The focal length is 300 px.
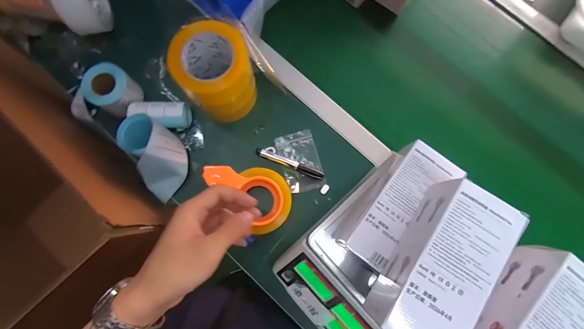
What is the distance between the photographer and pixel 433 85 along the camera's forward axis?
636 millimetres

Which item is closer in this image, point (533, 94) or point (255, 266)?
point (255, 266)

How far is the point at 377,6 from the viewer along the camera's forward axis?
60.8 centimetres

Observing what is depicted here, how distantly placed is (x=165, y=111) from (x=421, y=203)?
429 mm

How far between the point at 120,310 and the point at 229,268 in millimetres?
401

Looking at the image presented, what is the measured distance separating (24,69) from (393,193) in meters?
0.723

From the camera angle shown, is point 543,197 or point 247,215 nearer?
point 247,215

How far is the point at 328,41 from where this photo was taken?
0.638 meters

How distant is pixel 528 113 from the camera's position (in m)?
0.602

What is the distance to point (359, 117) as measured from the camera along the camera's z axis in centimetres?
68.5

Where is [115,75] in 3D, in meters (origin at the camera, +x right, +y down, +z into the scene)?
(-0.292, -0.146, 0.491)

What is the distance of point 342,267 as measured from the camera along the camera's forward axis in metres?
0.411

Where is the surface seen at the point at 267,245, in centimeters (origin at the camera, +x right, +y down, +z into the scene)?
(-4.3, 14.2, 52.0)

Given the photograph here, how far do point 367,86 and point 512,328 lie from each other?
0.512 meters

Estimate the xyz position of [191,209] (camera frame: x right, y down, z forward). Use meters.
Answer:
(-0.098, 0.044, 0.291)

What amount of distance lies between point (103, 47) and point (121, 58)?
3.9 centimetres

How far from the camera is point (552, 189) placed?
60.8cm

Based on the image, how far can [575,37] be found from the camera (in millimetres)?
579

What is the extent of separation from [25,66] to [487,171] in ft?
3.192

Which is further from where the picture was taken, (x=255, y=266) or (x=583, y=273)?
(x=255, y=266)

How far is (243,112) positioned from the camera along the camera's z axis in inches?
21.50

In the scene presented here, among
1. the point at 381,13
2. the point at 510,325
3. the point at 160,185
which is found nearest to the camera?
the point at 510,325

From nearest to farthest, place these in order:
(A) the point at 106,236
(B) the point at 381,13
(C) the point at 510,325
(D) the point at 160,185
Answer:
(C) the point at 510,325 → (A) the point at 106,236 → (D) the point at 160,185 → (B) the point at 381,13
